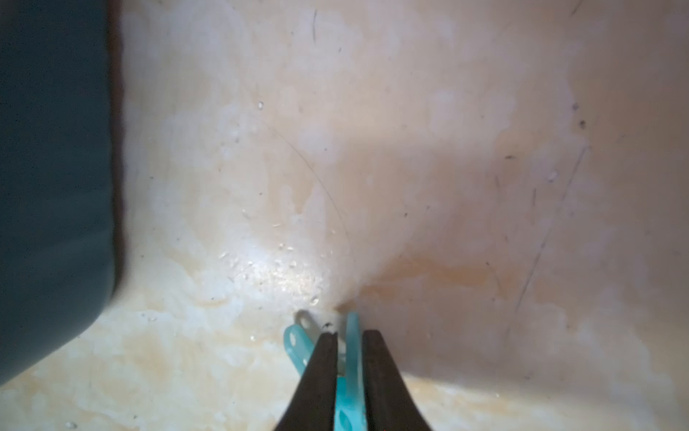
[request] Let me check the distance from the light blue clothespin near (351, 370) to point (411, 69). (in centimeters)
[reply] I get 10 centimeters.
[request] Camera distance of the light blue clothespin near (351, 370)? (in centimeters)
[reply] Looks like 9 centimeters.
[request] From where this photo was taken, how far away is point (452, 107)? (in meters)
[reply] It's about 0.08 meters away.
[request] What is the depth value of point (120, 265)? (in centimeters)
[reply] I'd say 12 centimeters.
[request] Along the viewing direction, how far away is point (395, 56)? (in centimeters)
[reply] 8 centimeters, roughly.
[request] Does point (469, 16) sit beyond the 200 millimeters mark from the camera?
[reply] No
